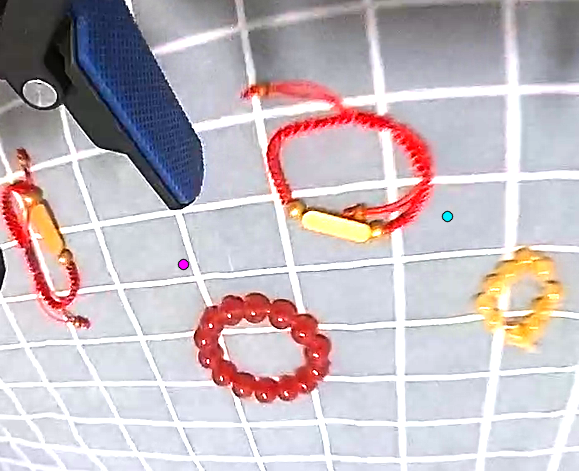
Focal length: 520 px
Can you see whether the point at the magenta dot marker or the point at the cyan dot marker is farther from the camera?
The point at the magenta dot marker.
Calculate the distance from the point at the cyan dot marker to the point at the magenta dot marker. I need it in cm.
12.9 centimetres.
